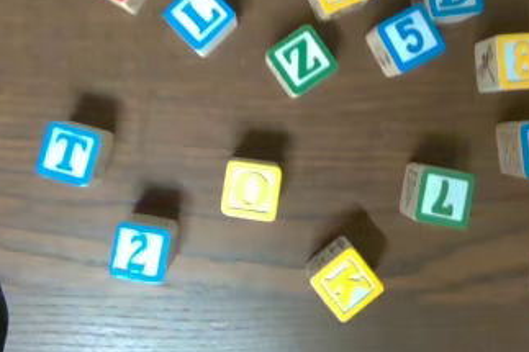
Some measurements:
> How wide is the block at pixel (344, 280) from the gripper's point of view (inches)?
1.2
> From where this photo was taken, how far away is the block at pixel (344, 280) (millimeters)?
290
